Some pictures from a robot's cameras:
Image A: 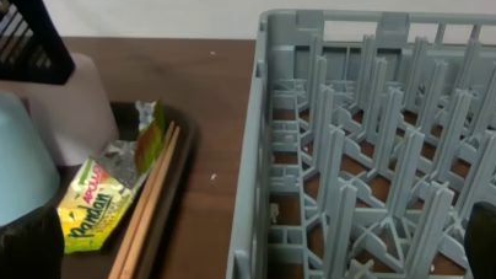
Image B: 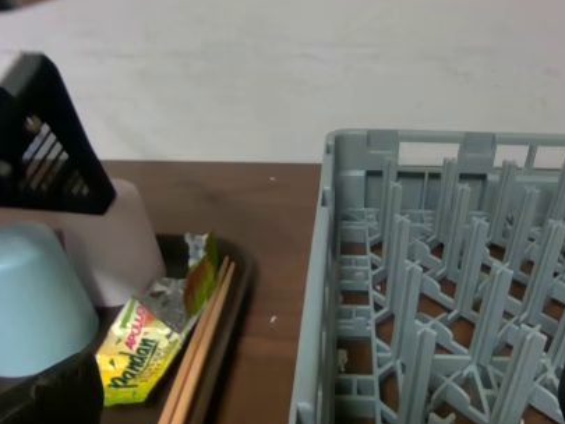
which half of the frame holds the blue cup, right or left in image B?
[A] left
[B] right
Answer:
A
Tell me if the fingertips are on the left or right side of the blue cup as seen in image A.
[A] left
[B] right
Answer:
B
